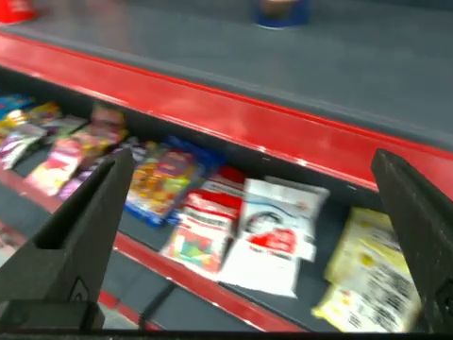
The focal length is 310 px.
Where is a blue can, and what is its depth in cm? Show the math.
Pixel: (279, 19)
Endpoints: (254, 14), (310, 14)
Apparent size = 310 - 254 = 56 px
Physical size ≈ 6.5 cm
Distance from the camera = focal length × physical size / apparent size = 310 × 6.5 / 56 = 36.0 cm
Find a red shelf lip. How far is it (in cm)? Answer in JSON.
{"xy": [254, 314], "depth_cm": 56.2}
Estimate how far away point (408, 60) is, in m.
0.297
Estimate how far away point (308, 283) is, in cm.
57.6
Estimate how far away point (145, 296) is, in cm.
98.7
